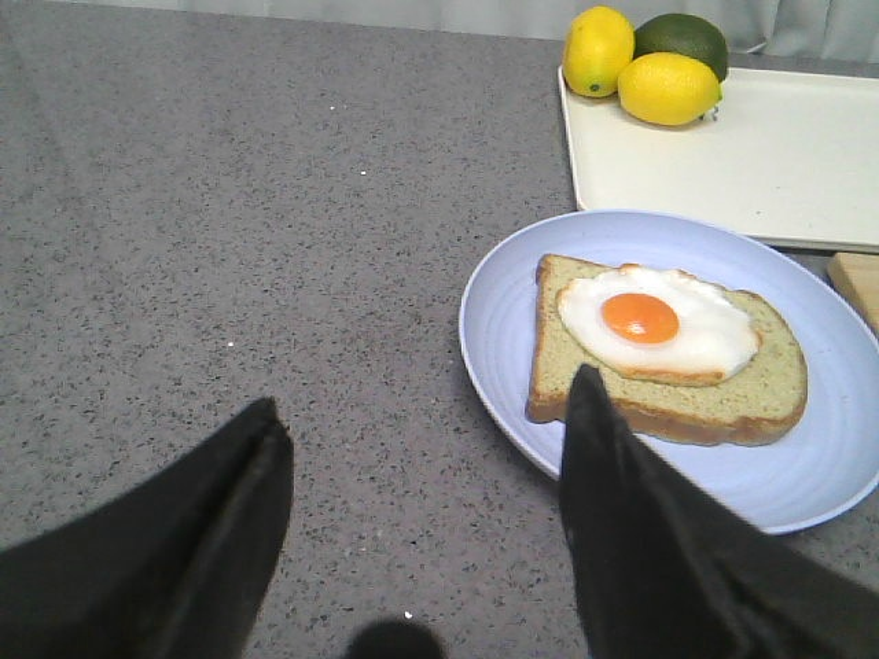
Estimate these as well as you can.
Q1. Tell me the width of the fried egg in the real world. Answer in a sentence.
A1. The span of the fried egg from edge to edge is 103 millimetres.

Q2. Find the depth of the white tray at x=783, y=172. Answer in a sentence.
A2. By my estimate, the white tray at x=783, y=172 is 541 millimetres from the camera.

